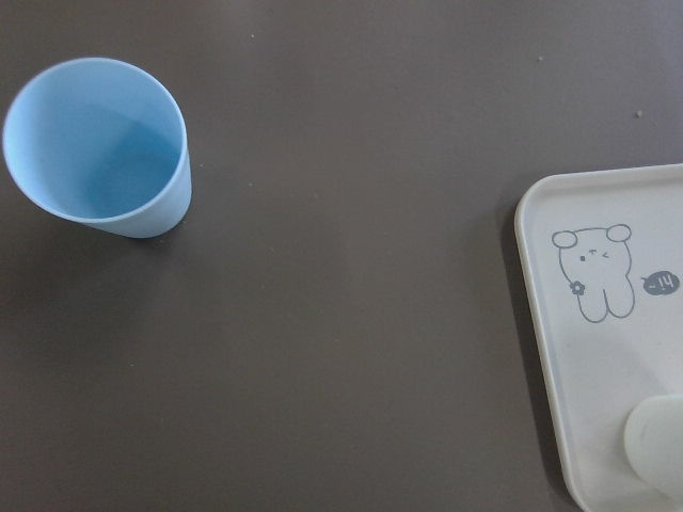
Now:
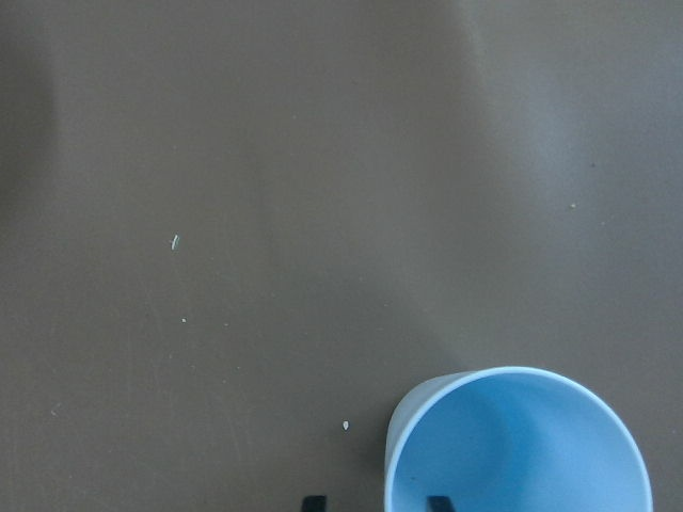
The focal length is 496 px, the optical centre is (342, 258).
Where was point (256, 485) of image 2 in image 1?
out of view
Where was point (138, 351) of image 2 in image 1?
out of view
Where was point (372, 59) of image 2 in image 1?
out of view
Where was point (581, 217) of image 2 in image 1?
[258, 45]
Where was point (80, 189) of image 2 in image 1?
out of view
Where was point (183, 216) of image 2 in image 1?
out of view
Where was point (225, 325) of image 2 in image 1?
out of view
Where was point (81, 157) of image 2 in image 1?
out of view
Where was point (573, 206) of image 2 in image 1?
[253, 38]
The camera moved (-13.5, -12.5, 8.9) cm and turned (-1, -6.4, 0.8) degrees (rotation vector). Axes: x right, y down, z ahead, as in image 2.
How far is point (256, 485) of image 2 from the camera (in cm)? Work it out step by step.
Same point in image 1: out of view, so can't triangulate
Depth ≈ 21.6 cm
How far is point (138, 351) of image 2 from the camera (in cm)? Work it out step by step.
Same point in image 1: out of view, so can't triangulate
Depth ≈ 22.3 cm
